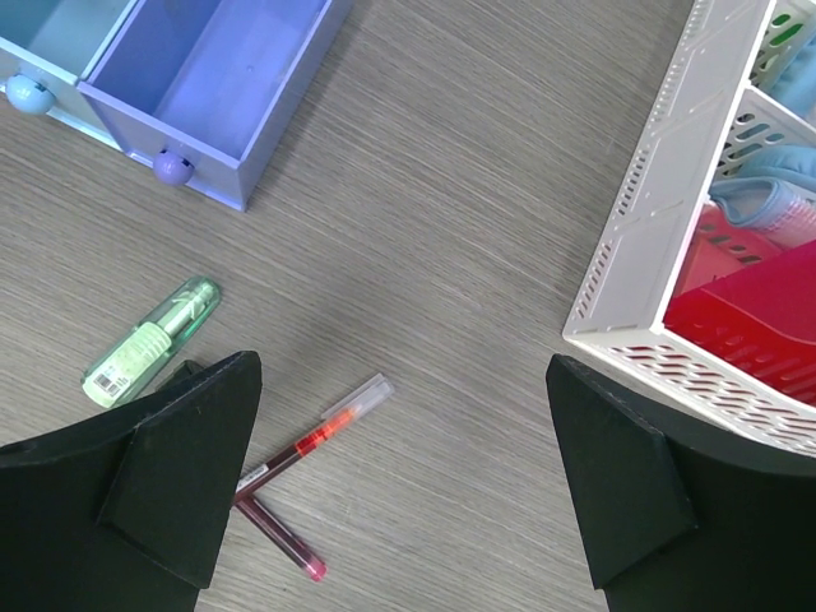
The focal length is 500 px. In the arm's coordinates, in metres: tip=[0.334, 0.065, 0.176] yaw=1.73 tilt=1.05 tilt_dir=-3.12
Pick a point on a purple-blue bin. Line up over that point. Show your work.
Purple-blue bin: at (196, 88)
Spot straight below the gripper: (343, 376)
Offset right in the image ≈ -0.094 m
Offset up in the image ≈ 0.170 m
Image right, in the arm's axes = (cos(yaw), sin(yaw)) = (cos(1.73), sin(1.73)) = (-0.159, 0.987)
Image up, in the arm's axes = (-sin(yaw), cos(yaw)) = (-0.987, -0.159)
Move = offset right × image right + offset up × image up = -0.094 × (-0.159, 0.987) + 0.170 × (-0.987, -0.159) = (-0.153, -0.120) m
Goal = tip + move = (0.334, 0.065) + (-0.153, -0.120) = (0.181, -0.055) m
Length of the move = √((-0.153)² + (-0.120)²) = 0.194 m
Lined up before the move (within 0.02 m)? 0.194 ≥ 0.02, so no
